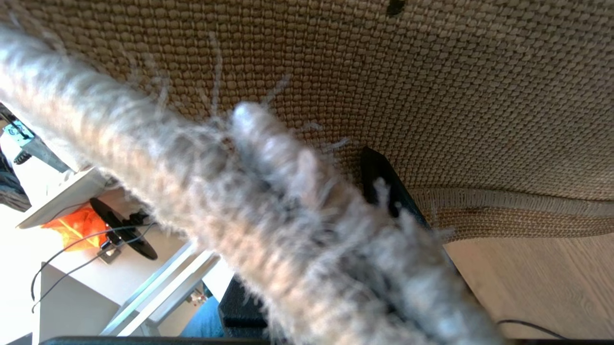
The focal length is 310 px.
Question: Which one is closer up, the spot at pixel (603, 246) or the spot at pixel (599, 301)?
Answer: The spot at pixel (603, 246)

Question: Which one is closer up, the spot at pixel (516, 263) or the spot at pixel (517, 307)?
Answer: The spot at pixel (516, 263)

Question: Which one is closer up, the spot at pixel (554, 301) or the spot at pixel (503, 292)?
Answer: The spot at pixel (554, 301)

